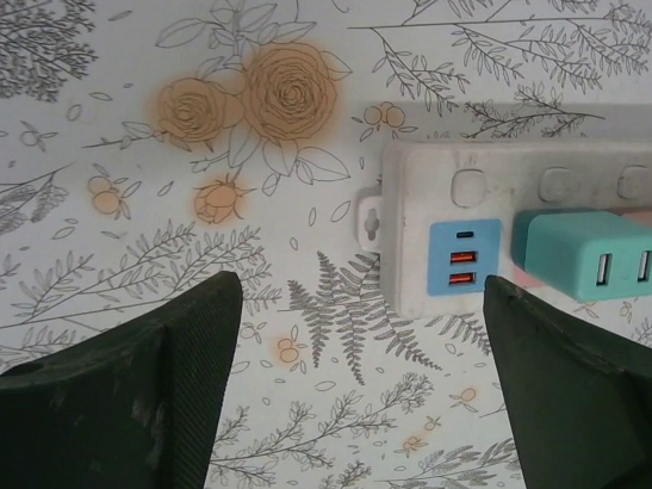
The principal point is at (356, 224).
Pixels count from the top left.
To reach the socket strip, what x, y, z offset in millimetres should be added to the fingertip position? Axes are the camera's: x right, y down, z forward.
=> (32, -36, 45)
